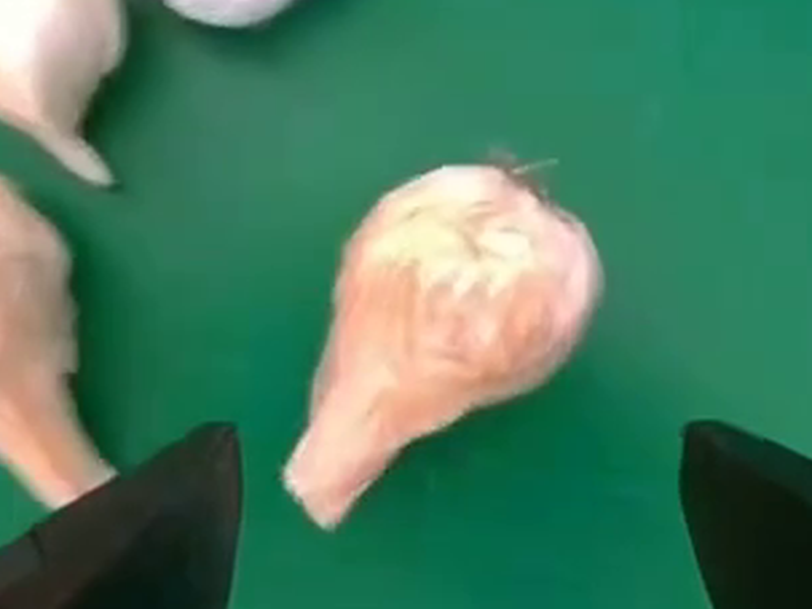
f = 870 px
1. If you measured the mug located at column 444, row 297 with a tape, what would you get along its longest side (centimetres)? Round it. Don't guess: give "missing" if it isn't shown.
missing
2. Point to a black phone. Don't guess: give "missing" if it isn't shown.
missing
